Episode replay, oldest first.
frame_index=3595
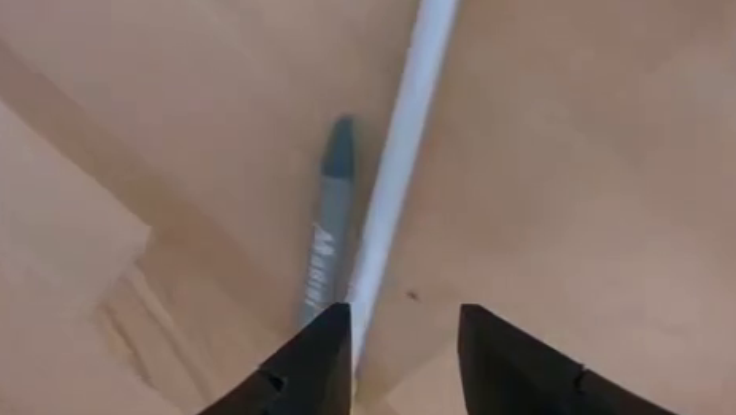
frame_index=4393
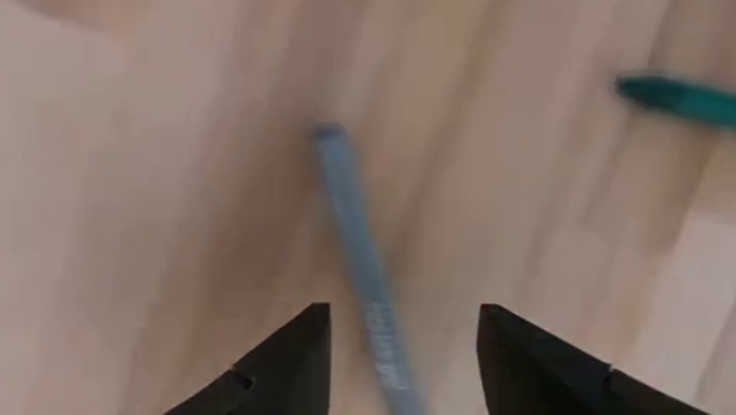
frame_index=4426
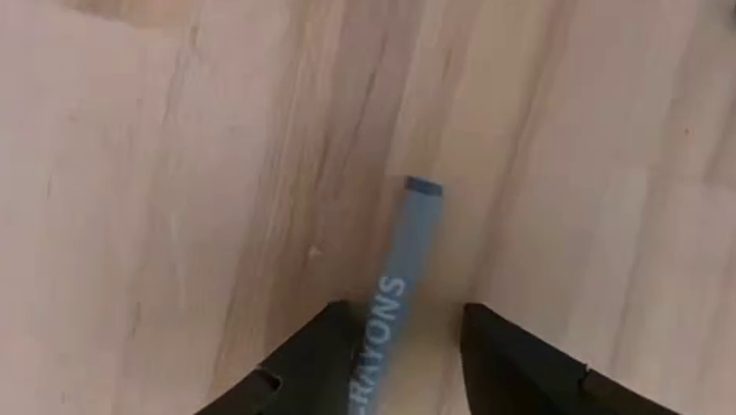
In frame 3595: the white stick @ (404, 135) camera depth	0.121 m
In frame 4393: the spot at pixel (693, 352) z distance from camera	0.134 m
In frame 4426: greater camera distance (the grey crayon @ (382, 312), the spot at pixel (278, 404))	The grey crayon @ (382, 312)
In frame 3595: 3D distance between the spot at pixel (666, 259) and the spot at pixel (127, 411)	0.165 m
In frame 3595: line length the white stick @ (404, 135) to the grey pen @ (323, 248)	0.036 m
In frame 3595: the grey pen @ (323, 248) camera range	0.134 m
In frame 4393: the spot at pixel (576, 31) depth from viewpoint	0.123 m
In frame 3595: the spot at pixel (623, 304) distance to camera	0.128 m
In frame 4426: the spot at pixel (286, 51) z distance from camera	0.098 m
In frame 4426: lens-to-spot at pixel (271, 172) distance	0.100 m
